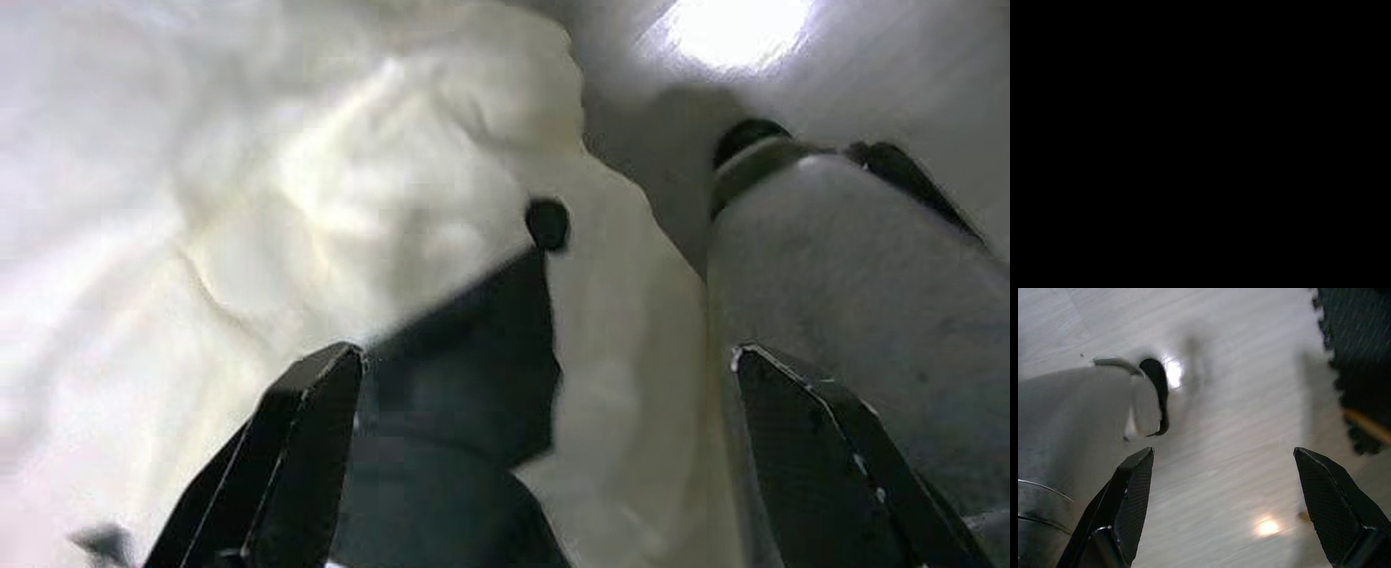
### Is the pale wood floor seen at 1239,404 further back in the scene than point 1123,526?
yes

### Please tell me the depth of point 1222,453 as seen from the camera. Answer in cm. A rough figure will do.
67

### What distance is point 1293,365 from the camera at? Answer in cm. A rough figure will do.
62

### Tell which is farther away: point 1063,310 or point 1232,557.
point 1232,557

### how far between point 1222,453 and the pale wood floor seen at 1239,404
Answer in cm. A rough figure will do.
15

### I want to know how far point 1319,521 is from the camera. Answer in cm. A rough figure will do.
9

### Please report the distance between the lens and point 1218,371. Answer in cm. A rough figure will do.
61

